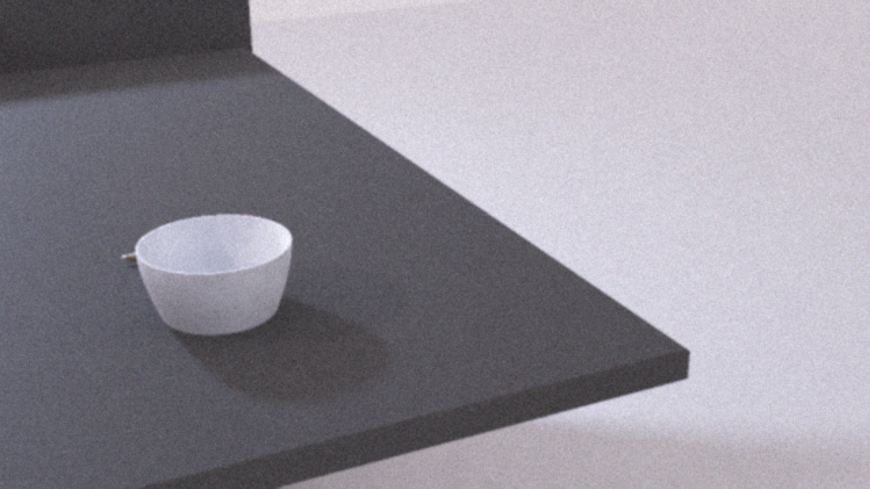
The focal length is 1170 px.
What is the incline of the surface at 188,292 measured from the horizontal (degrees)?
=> approx. 80°
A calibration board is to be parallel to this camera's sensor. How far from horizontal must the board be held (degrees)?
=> approx. 67°
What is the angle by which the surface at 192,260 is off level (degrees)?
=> approx. 74°
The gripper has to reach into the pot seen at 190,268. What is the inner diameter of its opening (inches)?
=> approx. 5.3 inches
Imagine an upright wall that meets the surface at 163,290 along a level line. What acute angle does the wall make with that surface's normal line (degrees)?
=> approx. 79°
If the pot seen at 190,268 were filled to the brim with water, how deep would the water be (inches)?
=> approx. 2.5 inches
